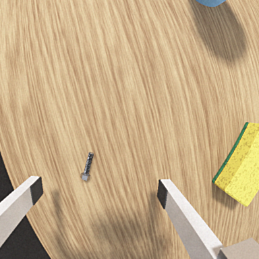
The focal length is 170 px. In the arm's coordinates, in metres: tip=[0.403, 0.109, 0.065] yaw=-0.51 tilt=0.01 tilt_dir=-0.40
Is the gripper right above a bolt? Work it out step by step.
Bolt: at (87, 167)
Where the gripper would land: (101, 170)
Error right in the picture: about -0.015 m
Error up in the picture: about 0.006 m
Picture right, in the arm's axes = (cos(yaw), sin(yaw)) = (cos(-0.51), sin(-0.51)) = (0.873, -0.488)
Picture up, in the arm's axes = (-sin(yaw), cos(yaw)) = (0.488, 0.873)
Move = error right * picture right + error up * picture up = -0.015 * (0.873, -0.488) + 0.006 * (0.488, 0.873) = (-0.010, 0.013) m
Goal = tip + move = (0.403, 0.109) + (-0.010, 0.013) = (0.393, 0.122) m
Length of the move = sqrt((-0.010)^2 + 0.013^2) = 0.016 m
Lined up (within 0.02 m)? 0.016 < 0.02, so yes
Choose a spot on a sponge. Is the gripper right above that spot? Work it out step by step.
Sponge: at (247, 163)
Where the gripper would land: (101, 170)
Error right in the picture: about 0.168 m
Error up in the picture: about 0.011 m
Picture right, in the arm's axes = (cos(yaw), sin(yaw)) = (cos(-0.51), sin(-0.51)) = (0.873, -0.488)
Picture up, in the arm's axes = (-sin(yaw), cos(yaw)) = (0.488, 0.873)
Move = error right * picture right + error up * picture up = 0.168 * (0.873, -0.488) + 0.011 * (0.488, 0.873) = (0.152, -0.072) m
Goal = tip + move = (0.403, 0.109) + (0.152, -0.072) = (0.555, 0.037) m
Length of the move = sqrt(0.152^2 + (-0.072)^2) = 0.168 m
Lined up (within 0.02 m)? 0.168 >= 0.02, so no
